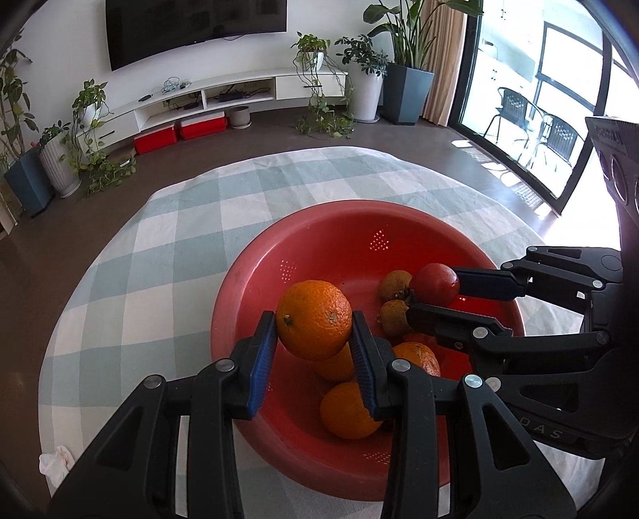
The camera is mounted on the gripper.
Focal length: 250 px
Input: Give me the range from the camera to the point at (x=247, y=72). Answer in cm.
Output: Maybe 143.9cm.
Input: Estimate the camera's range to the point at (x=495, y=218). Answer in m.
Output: The camera is 0.280m from the point at (x=495, y=218).
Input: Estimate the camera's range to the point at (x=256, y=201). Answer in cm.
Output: It's 27.3cm away.
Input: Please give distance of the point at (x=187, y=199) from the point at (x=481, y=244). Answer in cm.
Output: They're about 36.3cm apart.
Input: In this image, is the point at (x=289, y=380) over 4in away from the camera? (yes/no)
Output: Yes
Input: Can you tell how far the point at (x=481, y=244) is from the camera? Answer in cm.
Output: Somewhere near 24.2cm.
